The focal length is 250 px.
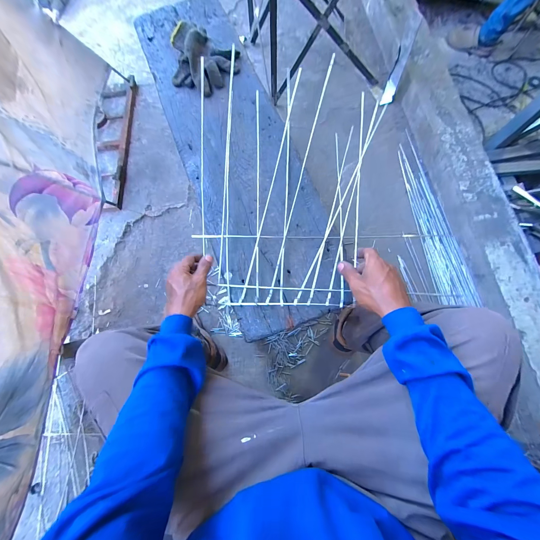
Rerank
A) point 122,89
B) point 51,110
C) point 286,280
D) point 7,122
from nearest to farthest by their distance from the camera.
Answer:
point 286,280 < point 7,122 < point 51,110 < point 122,89

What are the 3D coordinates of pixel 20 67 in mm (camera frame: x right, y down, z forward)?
(-868, -705, 872)

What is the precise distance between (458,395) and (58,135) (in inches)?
53.23

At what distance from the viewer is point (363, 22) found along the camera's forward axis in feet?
3.75

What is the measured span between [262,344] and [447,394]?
0.60 m

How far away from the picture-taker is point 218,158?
1.854ft

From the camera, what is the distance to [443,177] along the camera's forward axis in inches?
35.43

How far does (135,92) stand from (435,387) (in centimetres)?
154.6

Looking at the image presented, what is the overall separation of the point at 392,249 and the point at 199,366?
0.80 meters

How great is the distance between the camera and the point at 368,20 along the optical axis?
1.14m

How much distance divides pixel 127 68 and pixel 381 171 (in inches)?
51.57

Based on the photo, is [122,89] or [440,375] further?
[122,89]

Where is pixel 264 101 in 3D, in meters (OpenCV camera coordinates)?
(-0.013, -0.397, 0.588)

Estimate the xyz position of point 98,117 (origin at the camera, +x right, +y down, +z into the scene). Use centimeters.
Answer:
(-76.1, -67.6, 111.4)

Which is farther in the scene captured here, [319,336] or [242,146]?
[319,336]

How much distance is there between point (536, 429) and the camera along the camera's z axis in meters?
0.70

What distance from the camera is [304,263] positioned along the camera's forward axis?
1.608 ft

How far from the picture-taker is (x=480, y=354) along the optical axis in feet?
1.14

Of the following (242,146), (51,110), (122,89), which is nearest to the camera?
(242,146)

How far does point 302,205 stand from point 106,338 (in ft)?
1.38

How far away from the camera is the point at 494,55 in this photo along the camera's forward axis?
1434 mm

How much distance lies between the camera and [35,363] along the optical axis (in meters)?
0.69
